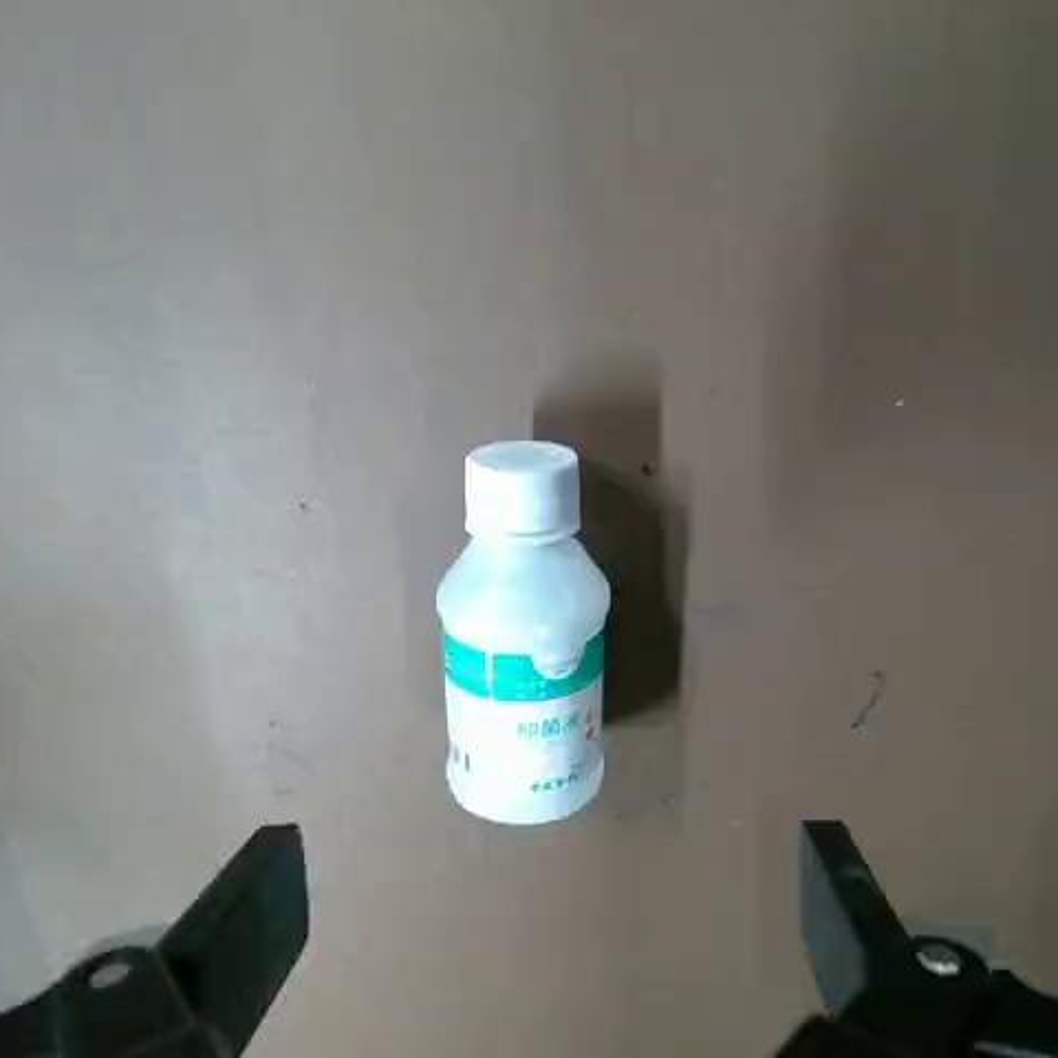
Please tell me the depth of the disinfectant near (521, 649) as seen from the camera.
216 mm
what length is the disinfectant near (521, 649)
104 mm
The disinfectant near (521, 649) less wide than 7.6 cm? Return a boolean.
true
